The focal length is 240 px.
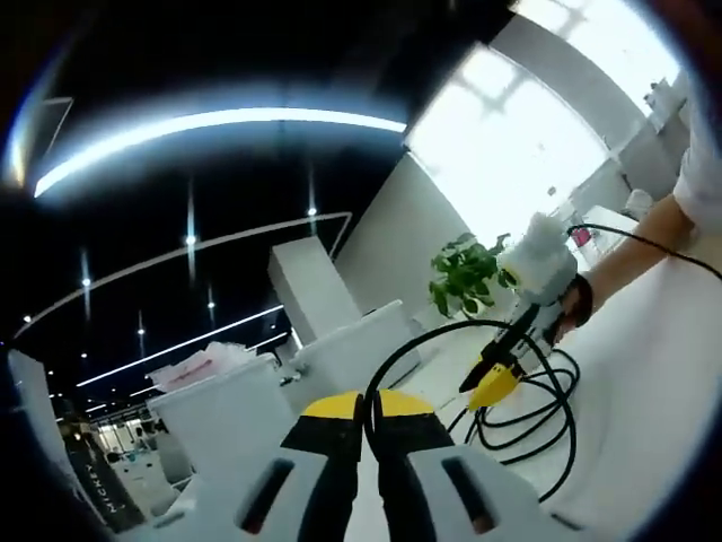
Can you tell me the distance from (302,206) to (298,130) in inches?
47.16

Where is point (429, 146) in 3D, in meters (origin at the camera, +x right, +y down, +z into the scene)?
(0.744, -1.606, 2.595)

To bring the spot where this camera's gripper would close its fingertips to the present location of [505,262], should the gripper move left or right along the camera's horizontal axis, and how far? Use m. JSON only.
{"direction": "right", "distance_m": 0.139}

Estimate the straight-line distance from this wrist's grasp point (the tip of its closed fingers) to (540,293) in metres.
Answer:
0.181

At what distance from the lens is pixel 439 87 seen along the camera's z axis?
213.3cm

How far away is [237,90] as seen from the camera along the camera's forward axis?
1.302 m

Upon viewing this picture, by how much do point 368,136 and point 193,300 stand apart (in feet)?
12.464

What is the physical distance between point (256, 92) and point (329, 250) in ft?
10.790

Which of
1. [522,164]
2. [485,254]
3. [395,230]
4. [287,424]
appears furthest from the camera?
[395,230]

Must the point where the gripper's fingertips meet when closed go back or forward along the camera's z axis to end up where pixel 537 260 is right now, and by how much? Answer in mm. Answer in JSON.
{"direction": "forward", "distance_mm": 61}

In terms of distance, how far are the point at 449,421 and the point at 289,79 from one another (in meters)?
2.401

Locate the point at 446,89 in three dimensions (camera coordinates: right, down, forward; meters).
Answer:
(0.913, -2.205, 2.090)

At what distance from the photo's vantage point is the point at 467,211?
2.510 meters

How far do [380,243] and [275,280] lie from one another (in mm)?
1707

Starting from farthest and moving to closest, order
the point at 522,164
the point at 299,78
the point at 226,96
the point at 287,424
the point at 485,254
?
1. the point at 522,164
2. the point at 299,78
3. the point at 226,96
4. the point at 485,254
5. the point at 287,424

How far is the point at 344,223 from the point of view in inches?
157.05

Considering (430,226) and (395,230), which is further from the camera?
(395,230)

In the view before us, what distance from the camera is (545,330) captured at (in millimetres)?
172

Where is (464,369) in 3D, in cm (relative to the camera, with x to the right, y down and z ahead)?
(21.2, 21.2, 47.5)

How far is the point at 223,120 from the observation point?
1165 mm

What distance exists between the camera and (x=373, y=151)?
283.0cm

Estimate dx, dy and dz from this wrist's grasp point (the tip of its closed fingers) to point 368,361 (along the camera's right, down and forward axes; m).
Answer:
(-0.001, 0.215, 0.574)

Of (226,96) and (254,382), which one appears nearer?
(254,382)

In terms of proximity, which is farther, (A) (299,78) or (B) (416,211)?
(B) (416,211)

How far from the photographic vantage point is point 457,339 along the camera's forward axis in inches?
32.10

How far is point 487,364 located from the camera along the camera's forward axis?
0.225 meters

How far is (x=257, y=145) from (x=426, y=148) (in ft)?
6.525
